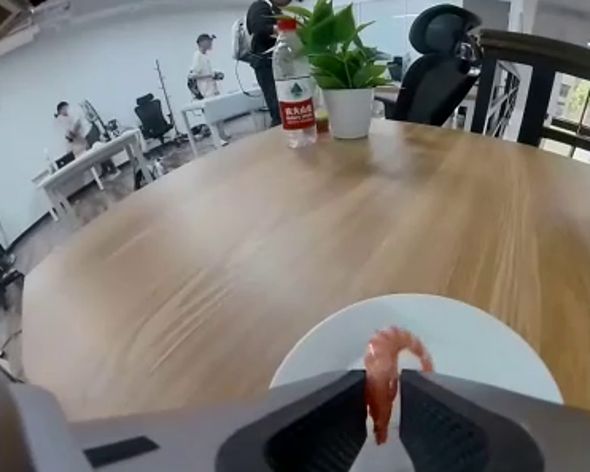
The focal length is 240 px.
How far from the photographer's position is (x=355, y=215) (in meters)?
0.266

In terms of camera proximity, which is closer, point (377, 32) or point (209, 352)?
point (209, 352)

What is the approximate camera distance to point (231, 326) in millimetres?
184

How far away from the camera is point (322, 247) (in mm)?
233

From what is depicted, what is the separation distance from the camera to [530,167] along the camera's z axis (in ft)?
0.964

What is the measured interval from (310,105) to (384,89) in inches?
48.63

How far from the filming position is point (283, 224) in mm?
279

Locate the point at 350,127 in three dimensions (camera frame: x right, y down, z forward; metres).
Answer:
(0.107, -0.232, 0.486)

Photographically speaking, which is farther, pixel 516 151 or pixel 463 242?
pixel 516 151

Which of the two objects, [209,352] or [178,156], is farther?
[178,156]

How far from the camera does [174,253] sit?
0.284 metres

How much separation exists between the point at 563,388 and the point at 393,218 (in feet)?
0.713

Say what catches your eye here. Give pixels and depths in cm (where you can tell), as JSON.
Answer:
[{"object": "round white plate", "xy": [489, 339], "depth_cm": 10.6}, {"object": "orange-red shrimp", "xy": [380, 386]}]

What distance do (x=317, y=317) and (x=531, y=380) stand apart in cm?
15.0

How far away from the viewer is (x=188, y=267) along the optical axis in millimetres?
257

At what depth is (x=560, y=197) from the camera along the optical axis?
0.684ft

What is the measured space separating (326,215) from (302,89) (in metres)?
0.300

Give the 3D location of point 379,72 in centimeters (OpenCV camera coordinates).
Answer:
(15.0, -34.4, 43.1)
